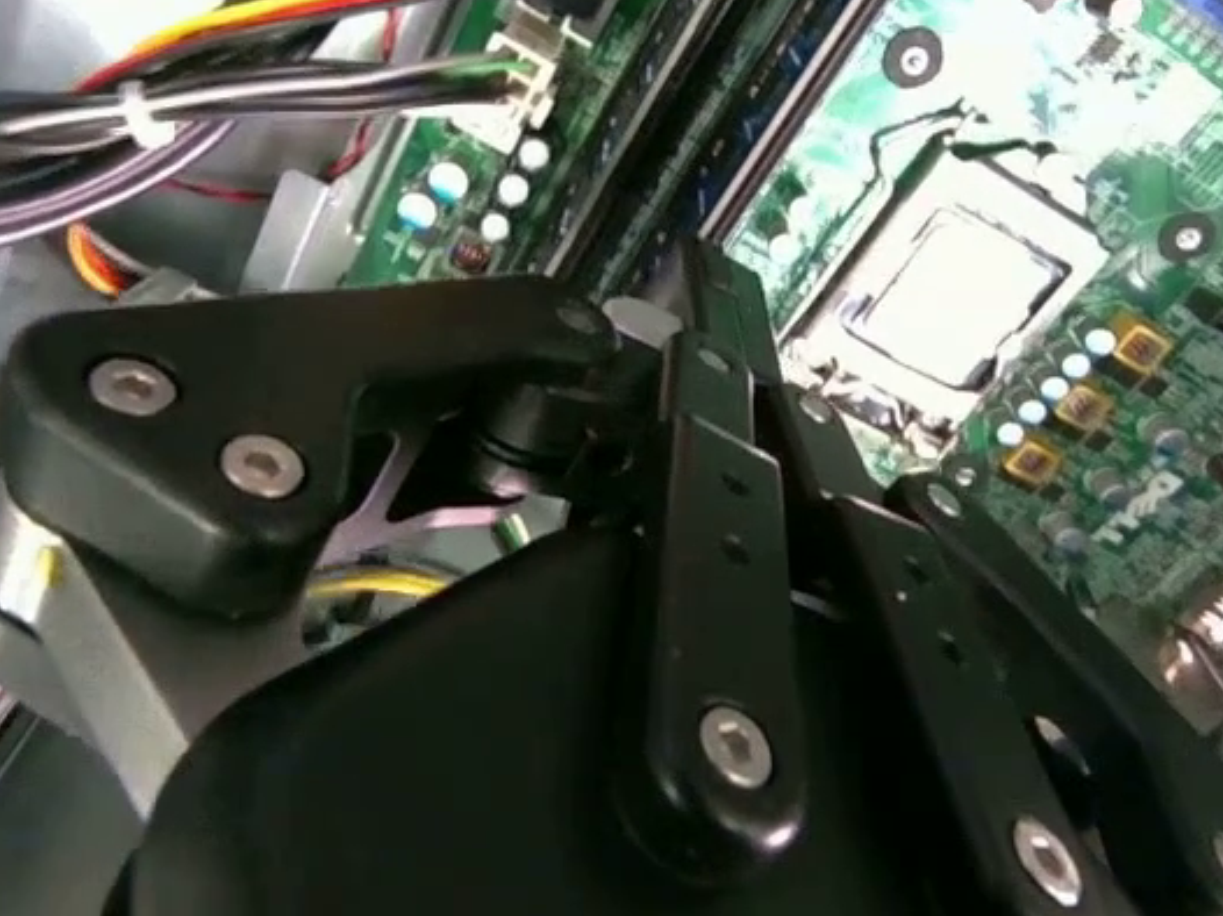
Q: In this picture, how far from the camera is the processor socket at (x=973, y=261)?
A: 19.6 centimeters
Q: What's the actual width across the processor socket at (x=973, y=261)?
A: 5.6 centimeters
